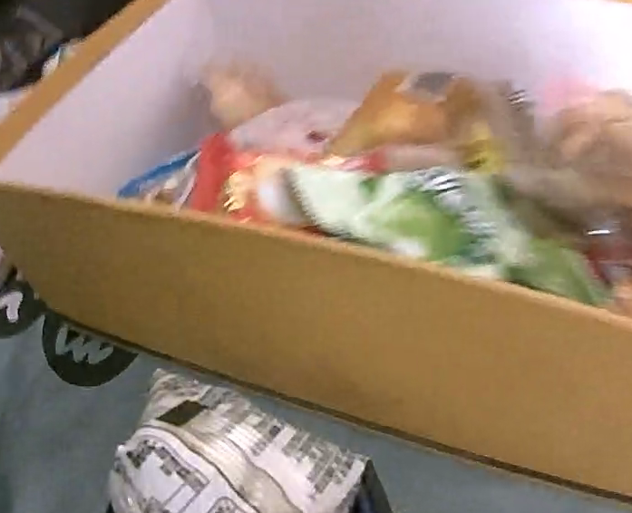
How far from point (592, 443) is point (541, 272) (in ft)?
0.201

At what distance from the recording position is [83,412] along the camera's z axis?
258 mm

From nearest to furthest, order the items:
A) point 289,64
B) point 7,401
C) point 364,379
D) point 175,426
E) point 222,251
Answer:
point 175,426
point 222,251
point 364,379
point 7,401
point 289,64

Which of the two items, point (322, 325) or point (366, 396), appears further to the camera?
point (366, 396)

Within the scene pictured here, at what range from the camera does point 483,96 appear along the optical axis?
1.017 feet

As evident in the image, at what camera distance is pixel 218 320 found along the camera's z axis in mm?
207

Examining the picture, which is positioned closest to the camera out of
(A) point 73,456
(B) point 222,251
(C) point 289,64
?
(B) point 222,251

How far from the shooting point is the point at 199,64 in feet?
1.239

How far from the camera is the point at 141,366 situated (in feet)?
0.894

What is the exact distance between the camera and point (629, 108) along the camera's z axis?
181 mm

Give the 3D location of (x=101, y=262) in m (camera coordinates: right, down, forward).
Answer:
(-0.085, 0.001, 0.211)

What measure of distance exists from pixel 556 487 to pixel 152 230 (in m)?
0.189

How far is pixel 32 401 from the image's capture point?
26.6 cm

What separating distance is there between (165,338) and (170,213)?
0.101 meters

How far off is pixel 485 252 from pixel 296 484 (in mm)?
105

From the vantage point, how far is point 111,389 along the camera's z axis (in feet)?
0.870

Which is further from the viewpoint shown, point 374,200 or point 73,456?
point 73,456

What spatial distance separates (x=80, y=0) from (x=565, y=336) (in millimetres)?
503

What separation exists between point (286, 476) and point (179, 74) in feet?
1.041

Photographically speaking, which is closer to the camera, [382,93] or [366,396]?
[366,396]

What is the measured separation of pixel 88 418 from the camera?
25.6 cm

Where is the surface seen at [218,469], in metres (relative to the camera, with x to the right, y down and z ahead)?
(-0.018, 0.041, 0.101)

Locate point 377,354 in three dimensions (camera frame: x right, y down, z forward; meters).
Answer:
(0.020, 0.032, 0.180)
